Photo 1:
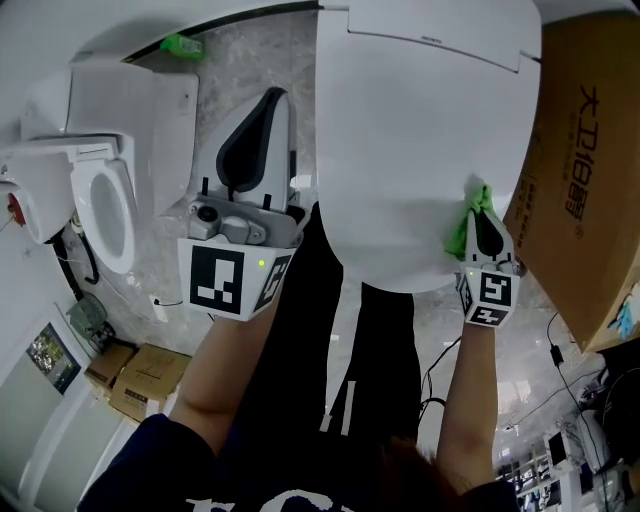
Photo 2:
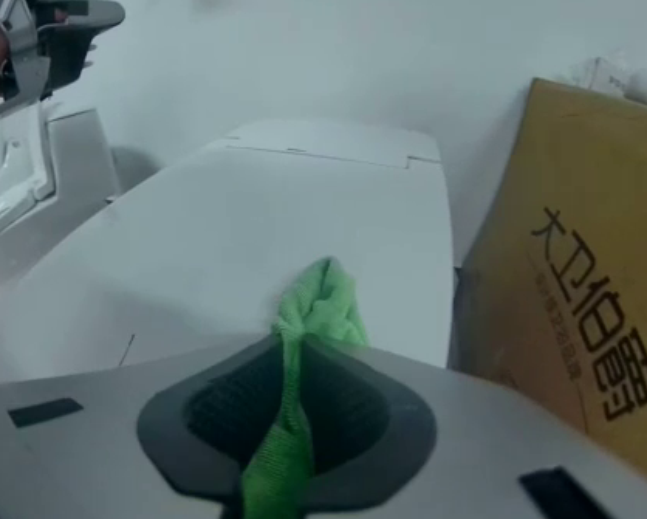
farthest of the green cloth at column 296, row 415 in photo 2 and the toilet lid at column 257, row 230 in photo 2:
The toilet lid.
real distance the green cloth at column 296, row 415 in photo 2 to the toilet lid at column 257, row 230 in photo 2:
154 millimeters.
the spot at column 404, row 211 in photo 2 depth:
226 millimeters.
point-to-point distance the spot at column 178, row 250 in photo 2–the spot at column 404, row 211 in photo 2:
215 millimeters.
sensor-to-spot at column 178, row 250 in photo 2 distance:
183 millimeters.
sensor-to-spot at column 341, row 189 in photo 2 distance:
255 millimeters.
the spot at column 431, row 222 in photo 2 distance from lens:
213 millimeters.
